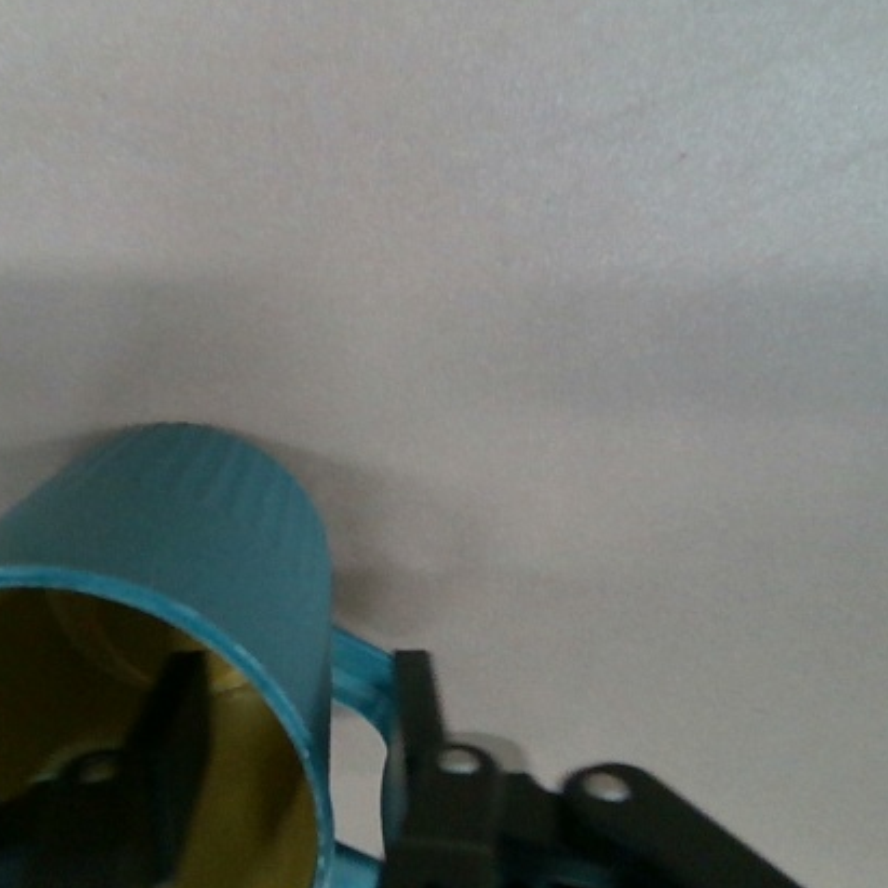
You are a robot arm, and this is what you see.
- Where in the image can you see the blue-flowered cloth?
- I can't find the blue-flowered cloth in this picture.
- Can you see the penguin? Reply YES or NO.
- NO.
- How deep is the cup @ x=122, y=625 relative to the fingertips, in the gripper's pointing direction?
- The approach depth from the fingertips to the cup @ x=122, y=625 is about 4.6 centimeters.
